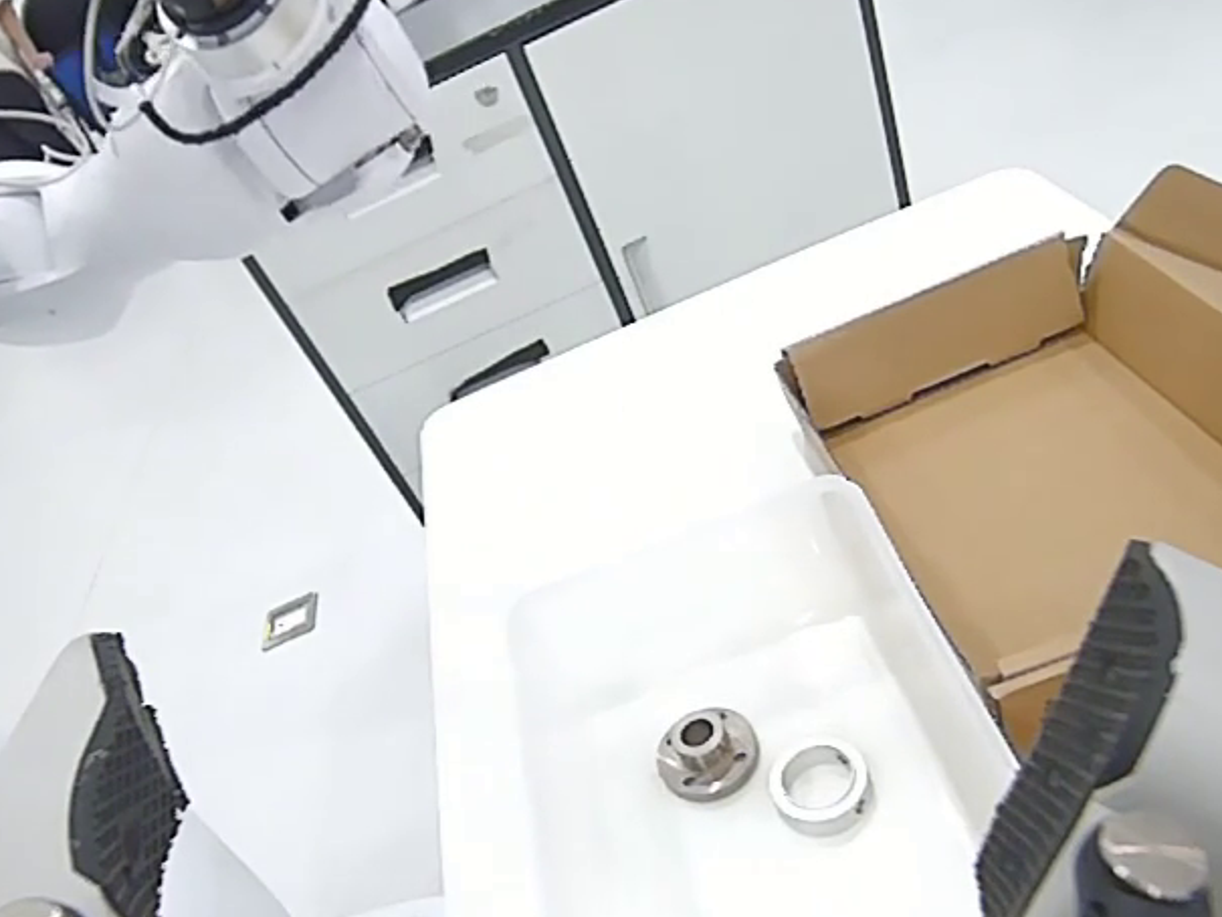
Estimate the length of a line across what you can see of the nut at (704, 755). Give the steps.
True size ≈ 5.5 cm
Endpoints: (659, 771), (756, 738)
Size in the image = √((756 - 659)² + (771 - 738)²) = 102 px
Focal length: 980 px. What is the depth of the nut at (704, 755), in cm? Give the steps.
Distance from the camera = focal length · true size / size in the image = 980 · 5.5 / 102 = 52.8 cm
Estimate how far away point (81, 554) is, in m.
2.531
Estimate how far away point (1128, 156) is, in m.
2.074
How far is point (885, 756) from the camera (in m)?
0.491
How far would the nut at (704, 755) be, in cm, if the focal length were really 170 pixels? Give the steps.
Distance from the camera = focal length · true size / size in the image = 170 · 5.5 / 102 = 9.2 cm
